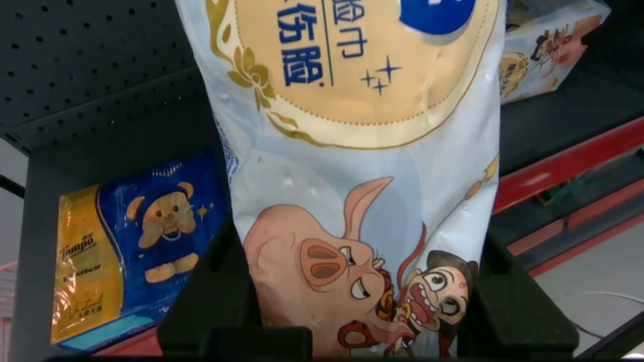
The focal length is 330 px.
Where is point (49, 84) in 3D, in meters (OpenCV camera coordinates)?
(-0.332, -0.126, 0.405)

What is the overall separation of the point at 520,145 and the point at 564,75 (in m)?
0.109

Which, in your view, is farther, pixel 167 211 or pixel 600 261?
pixel 600 261

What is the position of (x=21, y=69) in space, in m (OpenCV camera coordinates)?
(-0.345, -0.136, 0.382)

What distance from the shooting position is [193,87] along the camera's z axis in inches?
18.41

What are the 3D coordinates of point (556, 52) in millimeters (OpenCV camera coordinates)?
(265, -150, 368)

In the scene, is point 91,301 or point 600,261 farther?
point 600,261

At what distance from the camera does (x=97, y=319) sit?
0.265 metres

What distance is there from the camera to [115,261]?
11.37 inches

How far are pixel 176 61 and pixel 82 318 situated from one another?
12.48 inches

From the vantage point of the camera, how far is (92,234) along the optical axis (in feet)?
1.009

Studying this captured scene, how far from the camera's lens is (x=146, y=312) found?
0.272 metres

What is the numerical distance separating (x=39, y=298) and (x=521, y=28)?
1.866 ft

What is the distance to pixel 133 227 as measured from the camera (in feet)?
1.005

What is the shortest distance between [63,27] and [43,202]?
209 millimetres

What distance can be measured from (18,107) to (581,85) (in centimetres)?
71.8

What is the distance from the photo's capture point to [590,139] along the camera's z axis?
1.284 ft

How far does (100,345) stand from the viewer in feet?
0.947

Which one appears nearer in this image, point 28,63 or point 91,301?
point 91,301

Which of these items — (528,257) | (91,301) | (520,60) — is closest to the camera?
(91,301)

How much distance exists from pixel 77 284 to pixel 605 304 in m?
1.523

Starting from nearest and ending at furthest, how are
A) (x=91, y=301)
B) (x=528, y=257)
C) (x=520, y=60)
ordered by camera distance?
(x=91, y=301) < (x=520, y=60) < (x=528, y=257)

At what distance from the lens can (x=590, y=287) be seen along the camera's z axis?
118.7 cm
